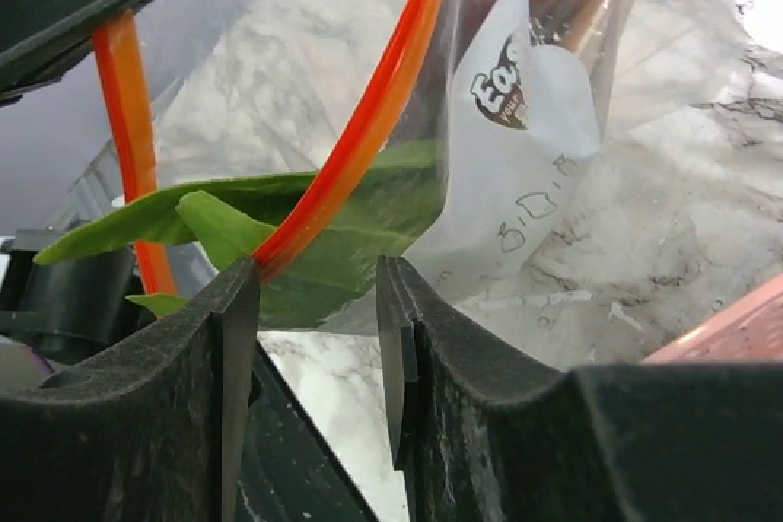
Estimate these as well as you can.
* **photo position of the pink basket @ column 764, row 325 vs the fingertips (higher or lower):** lower
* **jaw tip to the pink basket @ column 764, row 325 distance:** 7.1 inches
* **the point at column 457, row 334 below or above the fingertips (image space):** below
